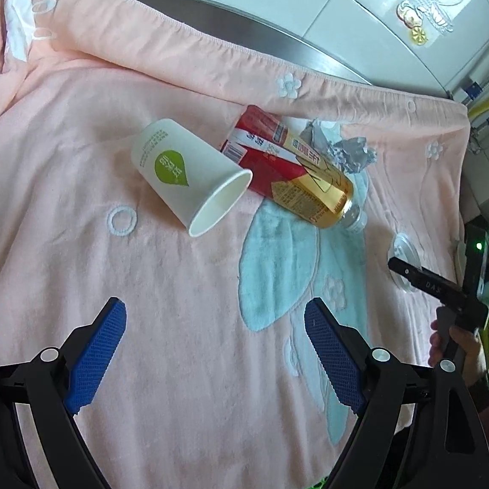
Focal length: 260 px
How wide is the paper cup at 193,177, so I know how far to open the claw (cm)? About 5.3 cm.
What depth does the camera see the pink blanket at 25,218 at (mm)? About 167 mm from the camera.
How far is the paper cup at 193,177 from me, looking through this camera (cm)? It's roughly 17.5 cm from the lens.
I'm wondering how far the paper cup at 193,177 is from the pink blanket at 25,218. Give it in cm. Just about 13.7 cm.
